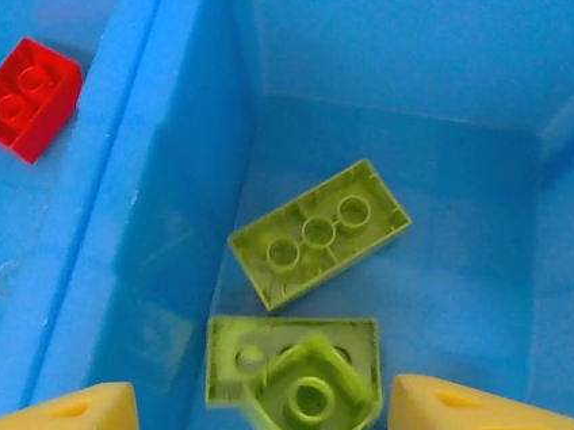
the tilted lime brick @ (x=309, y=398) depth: 0.182 metres
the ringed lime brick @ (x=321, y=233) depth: 0.210 metres
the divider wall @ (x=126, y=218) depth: 0.116 metres
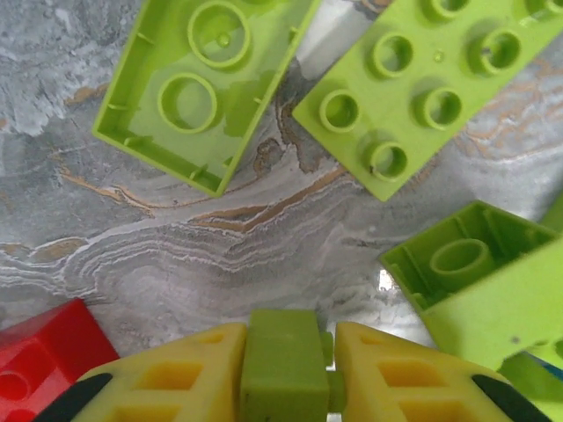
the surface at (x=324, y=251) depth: 0.098 metres
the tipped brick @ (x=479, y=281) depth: 0.068 metres
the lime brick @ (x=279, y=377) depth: 0.074 metres
